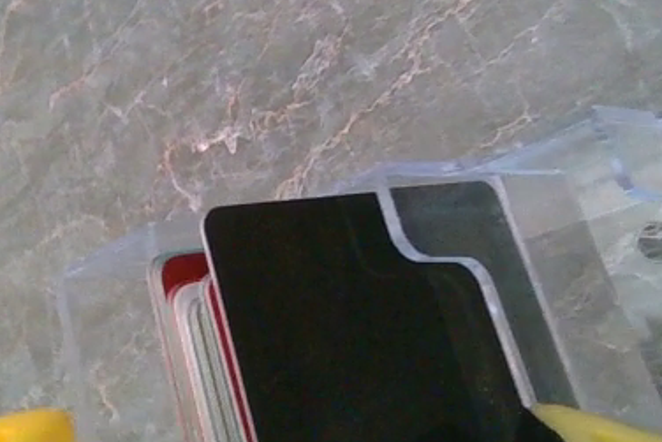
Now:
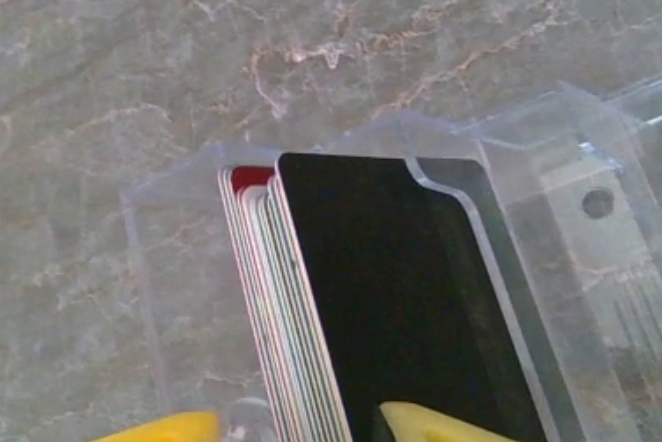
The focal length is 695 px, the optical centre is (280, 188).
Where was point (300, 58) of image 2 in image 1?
[204, 148]
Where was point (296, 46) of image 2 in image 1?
[199, 136]
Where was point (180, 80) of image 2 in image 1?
[109, 186]
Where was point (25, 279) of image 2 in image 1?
[15, 403]
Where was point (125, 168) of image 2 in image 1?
[78, 281]
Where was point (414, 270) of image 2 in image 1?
moved
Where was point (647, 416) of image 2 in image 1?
out of view
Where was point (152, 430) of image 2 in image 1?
on the gripper
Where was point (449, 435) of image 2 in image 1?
on the gripper
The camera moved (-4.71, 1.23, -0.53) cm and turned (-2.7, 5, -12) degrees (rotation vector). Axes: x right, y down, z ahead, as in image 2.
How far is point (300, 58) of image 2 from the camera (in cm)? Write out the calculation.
Match in image 1: (204, 148)
Lens distortion: small
Corrected for the turn = (204, 148) rotated by (2.7, -5, 12) degrees = (156, 93)
Disparity in x = 156 − 300 = -144 px
Pixels from centre = 156 − 280 = -124 px
Depth = (focal length × move right − pixels from centre × move ahead) / disparity = (695 × (-4.71) − (-124) × (-0.53)) / (-144) = (-3273.45 − 65.72) / (-144) = -3339.17 / (-144) = 23.2 cm
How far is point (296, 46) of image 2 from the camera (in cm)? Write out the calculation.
Match in image 1: (199, 136)
Lens distortion: small
Corrected for the turn = (199, 136) rotated by (2.7, -5, 12) degrees = (153, 80)
Disparity in x = 153 − 296 = -143 px
Pixels from centre = 153 − 280 = -127 px
Depth = (focal length × move right − pixels from centre × move ahead) / disparity = (695 × (-4.71) − (-127) × (-0.53)) / (-143) = (-3273.45 − 67.31) / (-143) = -3340.76 / (-143) = 23.4 cm
